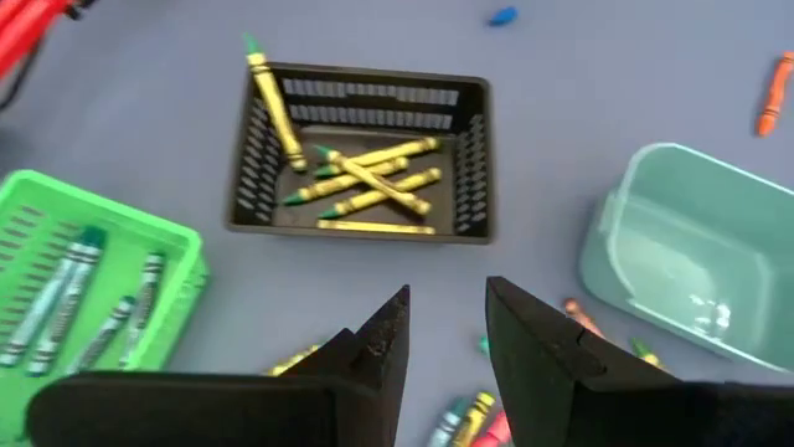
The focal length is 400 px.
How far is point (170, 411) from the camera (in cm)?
3.6
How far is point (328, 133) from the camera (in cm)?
29.6
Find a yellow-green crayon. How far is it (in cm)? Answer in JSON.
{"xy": [367, 199], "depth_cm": 27.7}
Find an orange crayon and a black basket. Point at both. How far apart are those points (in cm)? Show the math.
Orange crayon: pixel (771, 113), depth: about 32.8 cm
Black basket: pixel (362, 111), depth: about 28.2 cm
Difference in the image plane: about 33.2 cm
Depth difference = 32.8 - 28.2 = 4.6 cm
Distance = sqrt(difference in the image plane^2 + depth difference^2) = sqrt(33.2^2 + 4.6^2) = 33.5 cm
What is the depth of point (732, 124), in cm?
32.7
